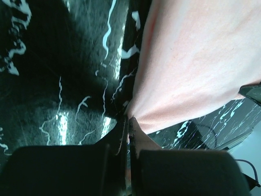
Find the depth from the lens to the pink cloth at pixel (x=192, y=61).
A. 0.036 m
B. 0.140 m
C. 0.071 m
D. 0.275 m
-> B
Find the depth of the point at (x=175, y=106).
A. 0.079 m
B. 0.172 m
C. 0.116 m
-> B
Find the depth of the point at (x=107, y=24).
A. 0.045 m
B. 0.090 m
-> B
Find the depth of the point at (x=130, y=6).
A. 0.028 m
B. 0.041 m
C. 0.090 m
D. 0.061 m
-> C
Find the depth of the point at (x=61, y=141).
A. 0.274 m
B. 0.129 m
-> B
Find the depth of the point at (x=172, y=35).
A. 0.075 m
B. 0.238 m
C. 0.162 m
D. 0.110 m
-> D
